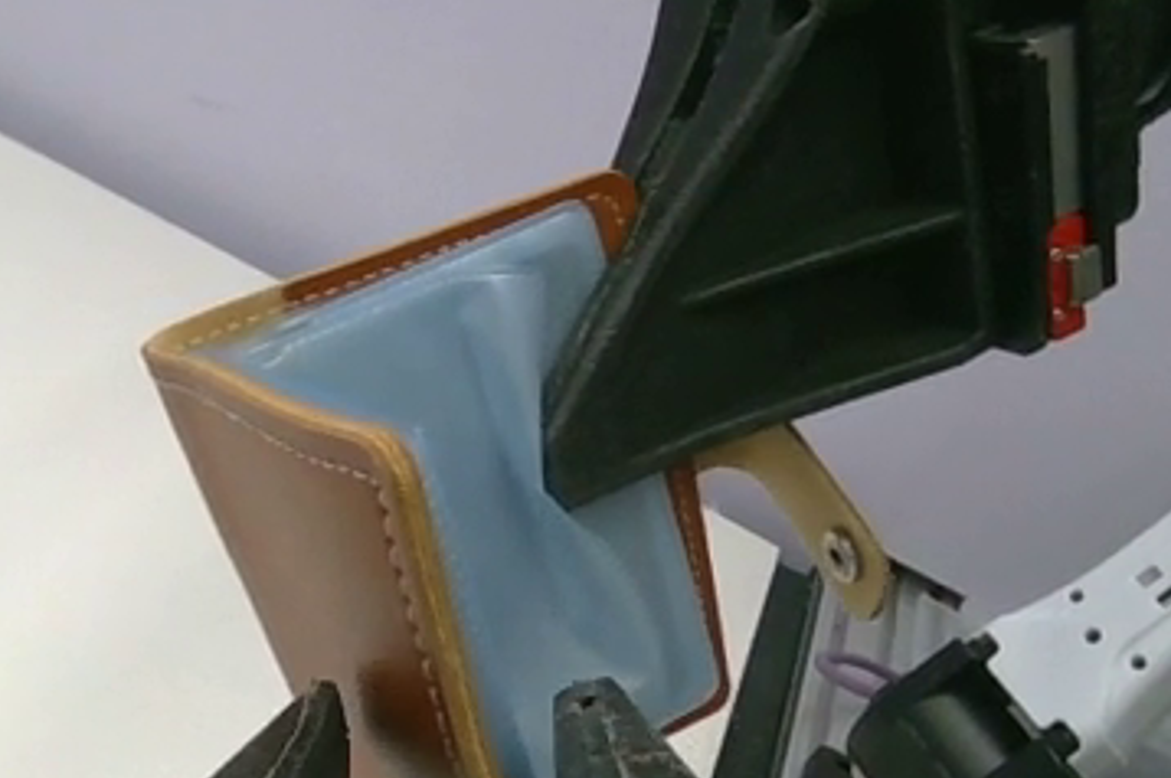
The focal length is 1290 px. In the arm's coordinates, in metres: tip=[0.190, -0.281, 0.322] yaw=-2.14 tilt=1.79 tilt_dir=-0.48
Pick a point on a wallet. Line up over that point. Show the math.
Wallet: at (377, 550)
Going straight down, the gripper lands at: (457, 709)
Error right in the picture ≈ -0.015 m
Error up in the picture ≈ 0.005 m
Picture right, in the arm's axes = (cos(yaw), sin(yaw)) = (cos(-2.14), sin(-2.14)) = (-0.539, -0.842)
Picture up, in the arm's axes = (-sin(yaw), cos(yaw)) = (0.842, -0.539)
Move = error right × picture right + error up × picture up = -0.015 × (-0.539, -0.842) + 0.005 × (0.842, -0.539) = (0.012, 0.010) m
Target = tip + move = (0.190, -0.281) + (0.012, 0.010) = (0.202, -0.271) m
Distance to move = √(0.012² + 0.010²) = 0.016 m
Lined up before the move (within 0.02 m)? 0.016 < 0.02, so yes
